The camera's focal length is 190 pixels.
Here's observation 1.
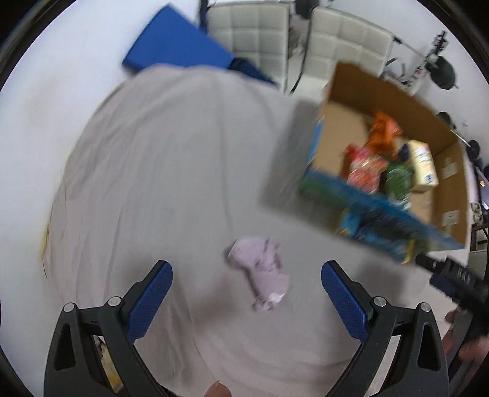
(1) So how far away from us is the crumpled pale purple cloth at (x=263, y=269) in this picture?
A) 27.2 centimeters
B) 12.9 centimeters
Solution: A
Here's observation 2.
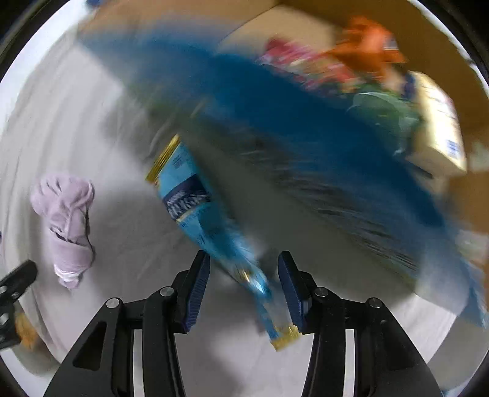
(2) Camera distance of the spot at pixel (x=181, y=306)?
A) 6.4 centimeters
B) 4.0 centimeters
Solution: A
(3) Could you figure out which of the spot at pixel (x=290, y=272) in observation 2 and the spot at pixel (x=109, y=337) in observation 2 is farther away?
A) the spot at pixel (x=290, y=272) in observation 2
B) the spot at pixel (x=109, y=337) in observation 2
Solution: A
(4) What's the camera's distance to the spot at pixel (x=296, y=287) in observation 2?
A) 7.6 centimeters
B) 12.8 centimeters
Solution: A
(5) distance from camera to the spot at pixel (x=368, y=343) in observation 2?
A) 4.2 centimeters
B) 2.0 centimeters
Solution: A
